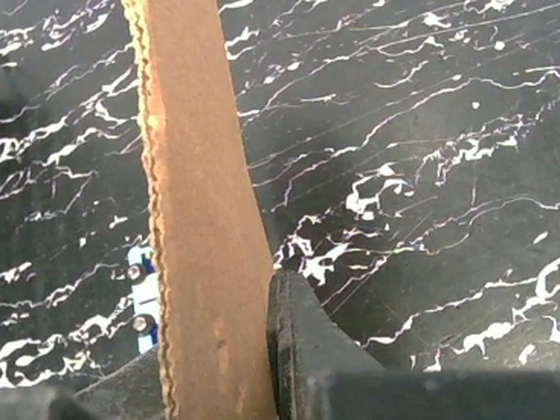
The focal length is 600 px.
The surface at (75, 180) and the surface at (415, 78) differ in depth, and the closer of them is the surface at (415, 78).
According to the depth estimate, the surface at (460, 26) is 429 millimetres from the camera.
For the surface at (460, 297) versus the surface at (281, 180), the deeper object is the surface at (281, 180).
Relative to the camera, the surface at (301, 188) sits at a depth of 426 millimetres.
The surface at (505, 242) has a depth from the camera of 356 millimetres.
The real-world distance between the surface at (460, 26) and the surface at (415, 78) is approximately 51 millimetres.
